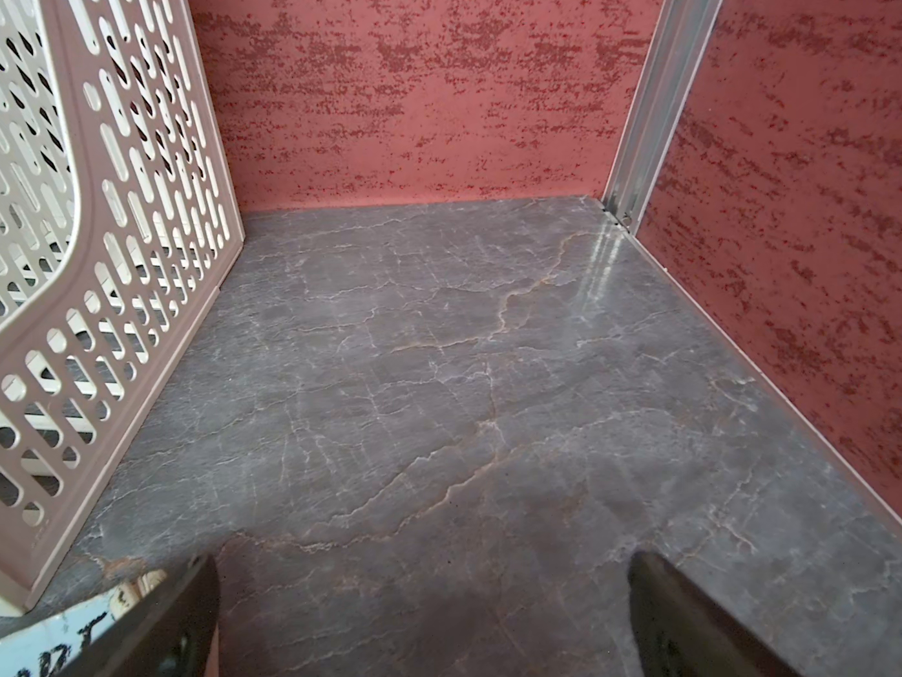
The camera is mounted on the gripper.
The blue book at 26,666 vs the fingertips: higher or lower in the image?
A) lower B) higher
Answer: A
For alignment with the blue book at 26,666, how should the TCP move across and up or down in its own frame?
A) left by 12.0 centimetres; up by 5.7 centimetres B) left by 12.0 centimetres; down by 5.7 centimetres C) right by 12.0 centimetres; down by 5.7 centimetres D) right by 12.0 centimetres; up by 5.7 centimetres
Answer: B
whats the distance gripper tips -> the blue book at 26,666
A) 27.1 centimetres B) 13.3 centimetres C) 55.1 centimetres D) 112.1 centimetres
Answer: B
